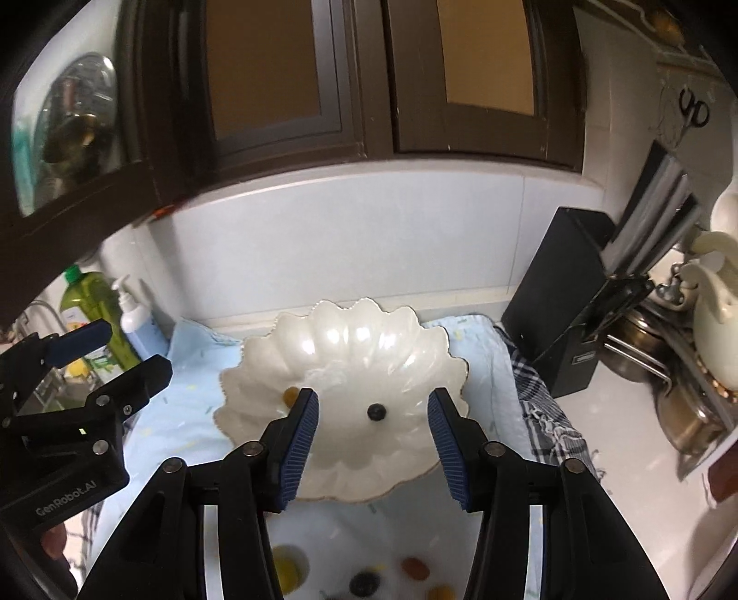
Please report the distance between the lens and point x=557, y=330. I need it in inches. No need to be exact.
The camera is 11in from point x=557, y=330.
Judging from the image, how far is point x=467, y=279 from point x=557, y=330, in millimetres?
Straight line: 173mm.
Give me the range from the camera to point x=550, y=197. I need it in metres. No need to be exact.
Roughly 0.34m.
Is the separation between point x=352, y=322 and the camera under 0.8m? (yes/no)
yes
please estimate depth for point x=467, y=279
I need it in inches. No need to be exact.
Close to 17in.
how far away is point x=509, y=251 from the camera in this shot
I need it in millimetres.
The depth is 399mm.
